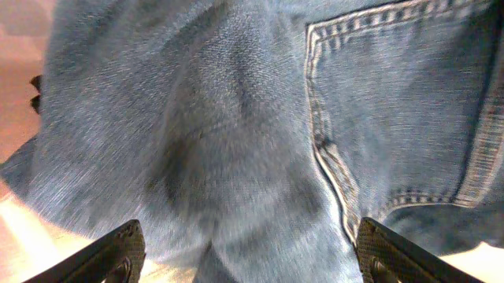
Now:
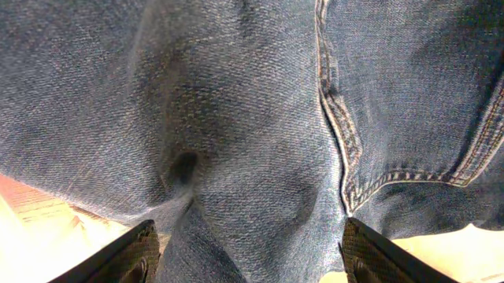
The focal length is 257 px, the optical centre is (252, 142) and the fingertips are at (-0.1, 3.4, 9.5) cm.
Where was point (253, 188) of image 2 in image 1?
[262, 236]
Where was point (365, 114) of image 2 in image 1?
[359, 153]
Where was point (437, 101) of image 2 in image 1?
[431, 130]
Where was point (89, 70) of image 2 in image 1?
[126, 143]
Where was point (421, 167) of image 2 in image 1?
[425, 190]
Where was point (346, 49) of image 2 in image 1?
[339, 96]
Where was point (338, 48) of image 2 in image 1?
[330, 99]
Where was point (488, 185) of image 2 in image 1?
[495, 204]
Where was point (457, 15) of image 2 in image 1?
[435, 58]
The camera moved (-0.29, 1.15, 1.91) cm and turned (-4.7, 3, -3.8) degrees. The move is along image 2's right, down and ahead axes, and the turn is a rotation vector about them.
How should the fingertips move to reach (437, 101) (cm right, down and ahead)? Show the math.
Same point in image 1: (431, 130)
Lens distortion: small
Without the rotation = (431, 130) rotated by (4.7, -3, 3.8) degrees = (414, 121)
Parallax in x = 414 - 437 = -23 px
Pixels from centre = 414 - 252 = 162 px
Depth = (focal length * move right - pixels from centre * move ahead) / parallax = (257 * (-0.29) - 162 * 1.91) / (-23) = (-74.53 - 309.42) / (-23) = -383.95 / (-23) = 16.7 cm
Right of the camera ~ 12.2 cm
Down from the camera ~ -2.7 cm
From the fingertips = (right, down, depth) - fingertips = (12.2, -2.7, 16.7) - (-0.1, 3.4, 9.5) = (12.3, -6.1, 7.2) cm
If I closed now, would that point be between the fingertips? no
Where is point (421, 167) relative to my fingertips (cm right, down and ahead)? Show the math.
Same point in image 1: (425, 190)
Lens distortion: small
Without the rotation = (425, 190) rotated by (4.7, -3, 3.8) degrees = (401, 178)
Parallax in x = 401 - 421 = -20 px
Pixels from centre = 401 - 252 = 149 px
Depth = (focal length * move right - pixels from centre * move ahead) / parallax = (257 * (-0.29) - 149 * 1.91) / (-20) = (-74.53 - 284.59) / (-20) = -359.12 / (-20) = 18.0 cm
Right of the camera ~ 12.0 cm
Down from the camera ~ 1.8 cm
From the fingertips = (right, down, depth) - fingertips = (12.0, 1.8, 18.0) - (-0.1, 3.4, 9.5) = (12.1, -1.6, 8.5) cm
If I closed now, would that point be between the fingertips? no
